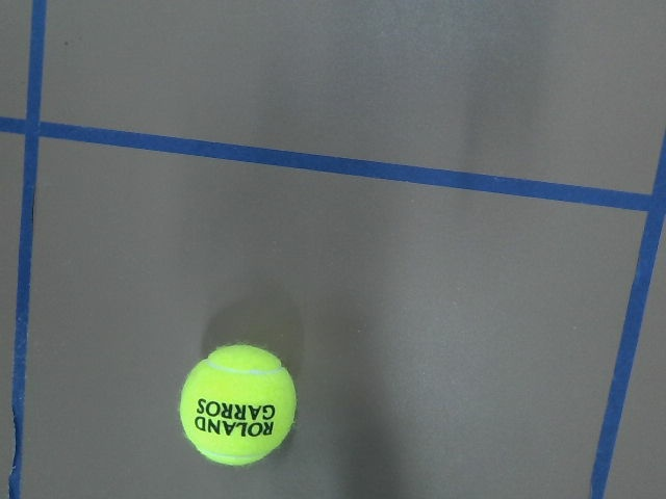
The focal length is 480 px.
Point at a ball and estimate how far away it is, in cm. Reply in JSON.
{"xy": [239, 392], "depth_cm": 26.6}
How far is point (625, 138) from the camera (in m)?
0.28
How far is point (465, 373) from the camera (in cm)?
31.0
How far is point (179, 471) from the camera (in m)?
0.34
